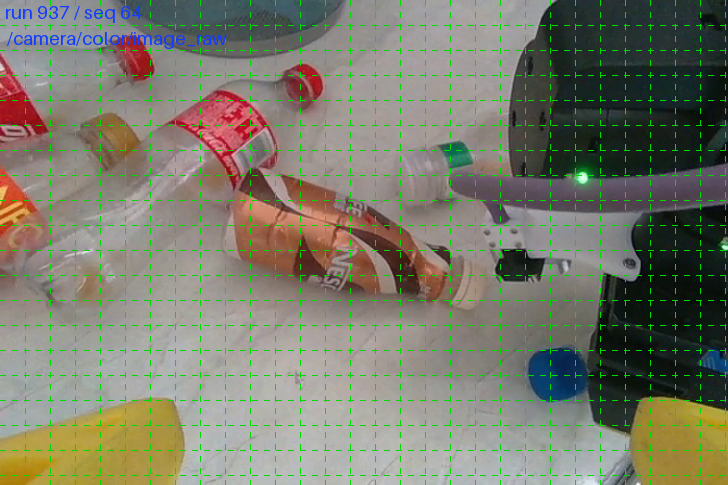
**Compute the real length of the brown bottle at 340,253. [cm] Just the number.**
16.3

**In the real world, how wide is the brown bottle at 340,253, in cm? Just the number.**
5.2

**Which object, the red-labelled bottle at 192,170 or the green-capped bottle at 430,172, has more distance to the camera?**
green-capped bottle

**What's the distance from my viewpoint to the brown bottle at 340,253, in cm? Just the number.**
28.8

